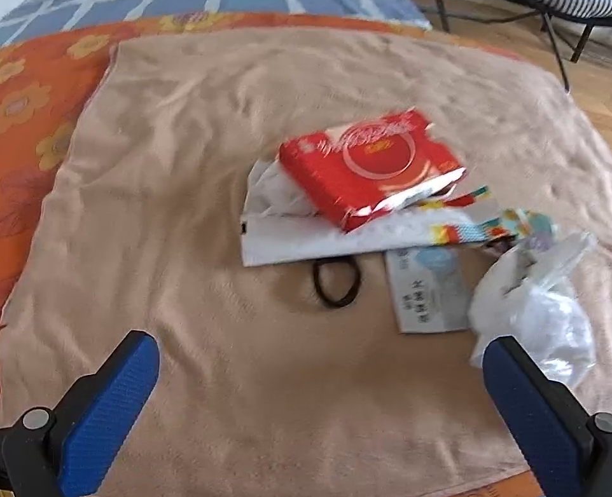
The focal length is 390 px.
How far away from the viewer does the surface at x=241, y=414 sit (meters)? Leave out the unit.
0.210
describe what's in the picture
A gripper with blue-padded fingers is facing a small pile of packets, a crumpled plastic bag and a few other small items on a tan cloth, with orange floral fabric underneath.
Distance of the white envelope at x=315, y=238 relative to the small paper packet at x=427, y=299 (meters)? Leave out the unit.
0.087
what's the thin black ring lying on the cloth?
It looks like a black hair tie or elastic band.
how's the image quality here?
Evenly lit, but a bit soft and blurry.
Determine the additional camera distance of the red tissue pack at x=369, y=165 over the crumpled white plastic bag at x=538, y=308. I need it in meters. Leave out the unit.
0.078
